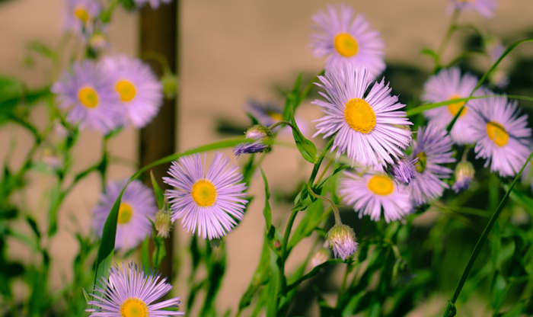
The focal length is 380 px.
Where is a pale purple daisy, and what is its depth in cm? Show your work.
Position in the image: (361, 116)
Opposite edges: (327, 69), (393, 162)
Size in pixels = √((393 − 327)² + (162 − 69)²) = 114 px
Real size ≈ 4.6 cm
Distance = focal length × real size / size in pixels = 380 × 4.6 / 114 = 15.3 cm
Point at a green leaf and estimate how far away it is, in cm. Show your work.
Position in the image: (266, 203)
Opposite edges: (262, 168), (269, 227)
Size in pixels = √((269 − 262)² + (227 − 168)²) = 59 px
Real size ≈ 2.7 cm
Distance = focal length × real size / size in pixels = 380 × 2.7 / 59 = 17.4 cm
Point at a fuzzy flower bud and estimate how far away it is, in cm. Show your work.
Position in the image: (256, 145)
Opposite edges: (235, 155), (269, 130)
Size in pixels = √((269 − 235)² + (155 − 130)²) = 42 px
Real size ≈ 1.7 cm
Distance = focal length × real size / size in pixels = 380 × 1.7 / 42 = 15.4 cm
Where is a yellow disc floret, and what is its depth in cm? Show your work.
Position in the image: (359, 116)
Opposite edges: (349, 100), (370, 132)
Size in pixels = √((370 − 349)² + (132 − 100)²) = 38 px
Real size ≈ 1.5 cm
Distance = focal length × real size / size in pixels = 380 × 1.5 / 38 = 15.0 cm
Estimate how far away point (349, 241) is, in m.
0.156
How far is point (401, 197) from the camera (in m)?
0.205
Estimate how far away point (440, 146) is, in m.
0.186
